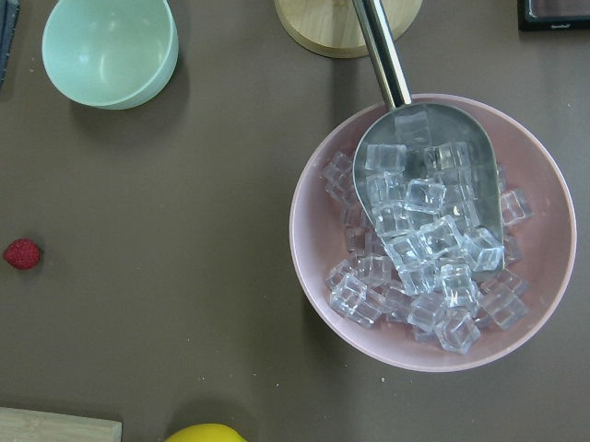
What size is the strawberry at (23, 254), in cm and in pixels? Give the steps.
Physical size ≈ 3.2 cm
Edge pixels: (12, 243), (35, 266)
Size in pixels = sqrt((35 - 12)^2 + (266 - 243)^2) = 33 px
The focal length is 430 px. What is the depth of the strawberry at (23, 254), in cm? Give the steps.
Distance from the camera = focal length * physical size / size in pixels = 430 * 3.2 / 33 = 41.7 cm
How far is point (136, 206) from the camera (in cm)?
44.1
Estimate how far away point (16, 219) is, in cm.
45.9
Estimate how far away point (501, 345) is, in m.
0.29
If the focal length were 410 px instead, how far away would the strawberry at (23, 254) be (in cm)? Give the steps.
Distance from the camera = focal length * physical size / size in pixels = 410 * 3.2 / 33 = 39.8 cm
